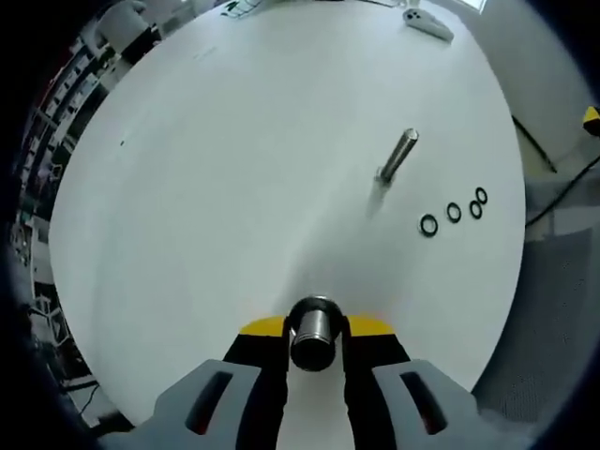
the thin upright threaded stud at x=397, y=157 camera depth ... 11 cm
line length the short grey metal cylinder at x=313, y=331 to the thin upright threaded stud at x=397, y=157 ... 11 cm
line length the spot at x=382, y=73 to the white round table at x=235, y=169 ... 22 cm
